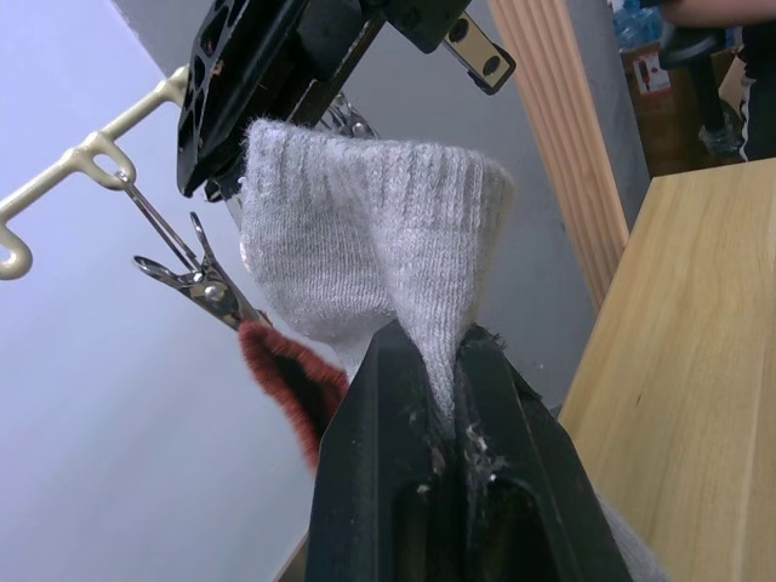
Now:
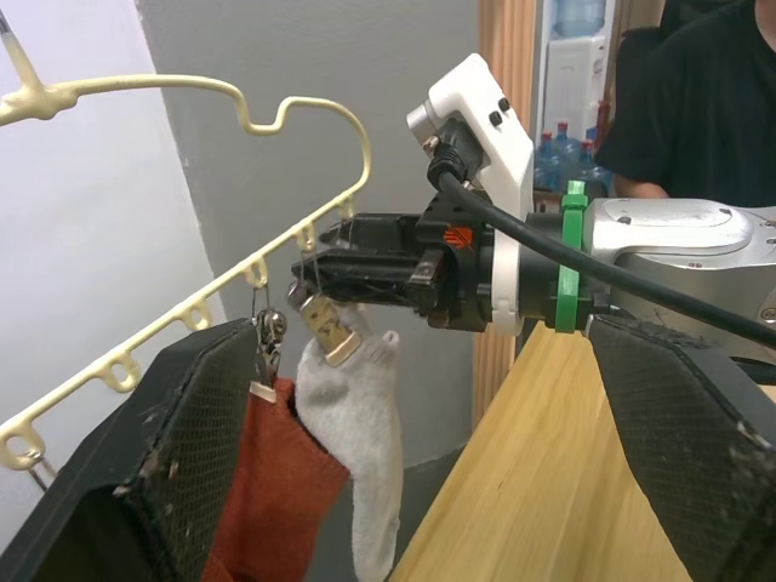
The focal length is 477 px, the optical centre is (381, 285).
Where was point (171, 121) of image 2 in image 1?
hidden
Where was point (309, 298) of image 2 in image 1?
moved
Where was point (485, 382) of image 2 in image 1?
[601, 276]
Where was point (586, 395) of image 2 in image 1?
[746, 247]
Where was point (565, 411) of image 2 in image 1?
[718, 277]
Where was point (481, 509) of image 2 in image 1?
[618, 438]
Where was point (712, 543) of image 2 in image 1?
on the gripper
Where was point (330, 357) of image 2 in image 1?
moved
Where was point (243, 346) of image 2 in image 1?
on the gripper
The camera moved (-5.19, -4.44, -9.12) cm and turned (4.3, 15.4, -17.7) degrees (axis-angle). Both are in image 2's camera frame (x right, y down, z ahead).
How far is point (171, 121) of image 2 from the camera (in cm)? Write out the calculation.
In image 1: hidden, so can't triangulate
Estimated depth ≈ 85.5 cm
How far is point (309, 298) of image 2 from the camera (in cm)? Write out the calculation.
In image 1: it moved, so can't triangulate
Estimated depth ≈ 22.6 cm
